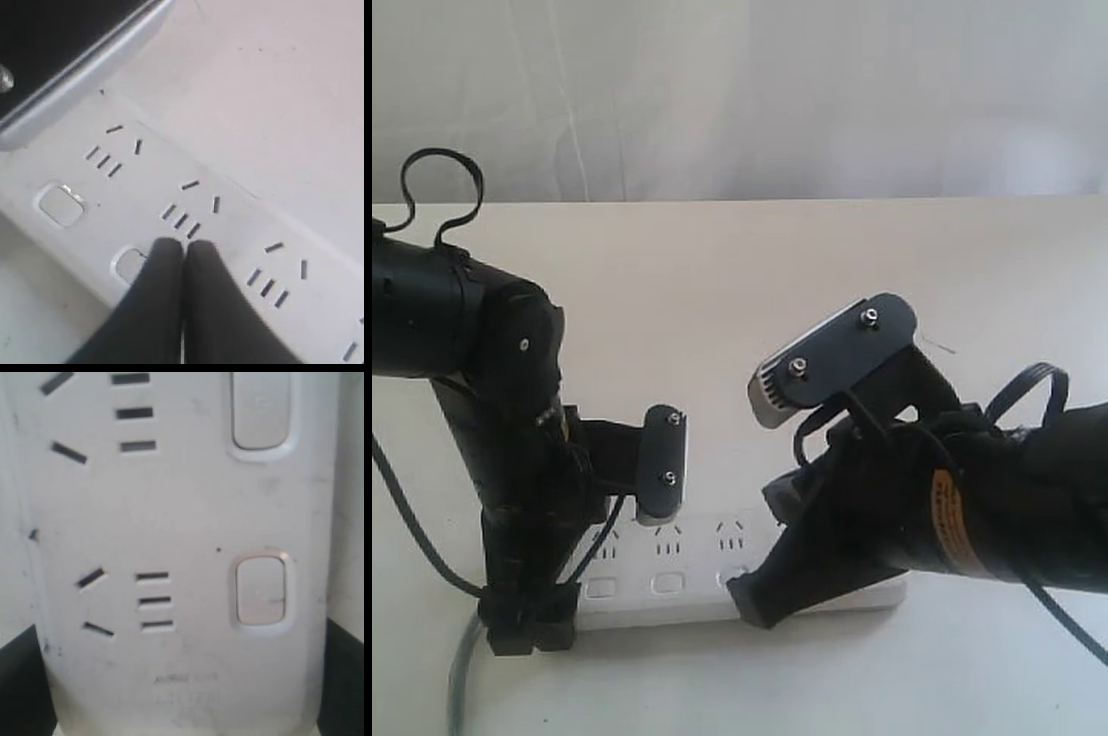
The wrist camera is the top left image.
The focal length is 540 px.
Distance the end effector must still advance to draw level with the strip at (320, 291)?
7.0 cm
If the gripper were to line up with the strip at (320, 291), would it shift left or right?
right
